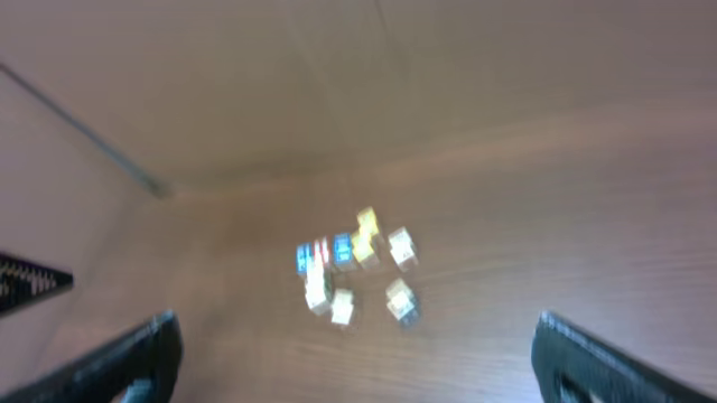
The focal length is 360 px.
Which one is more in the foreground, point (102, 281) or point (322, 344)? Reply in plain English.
Looks like point (322, 344).
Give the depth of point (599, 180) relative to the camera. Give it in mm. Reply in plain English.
514 mm, roughly.
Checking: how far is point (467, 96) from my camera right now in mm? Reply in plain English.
599 mm from the camera.
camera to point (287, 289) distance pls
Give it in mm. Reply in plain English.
Estimated at 633 mm.
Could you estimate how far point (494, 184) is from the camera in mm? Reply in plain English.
About 588 mm from the camera.
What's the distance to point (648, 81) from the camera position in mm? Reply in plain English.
I'd estimate 516 mm.
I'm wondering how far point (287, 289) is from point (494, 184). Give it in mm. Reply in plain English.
Around 392 mm, point to point.
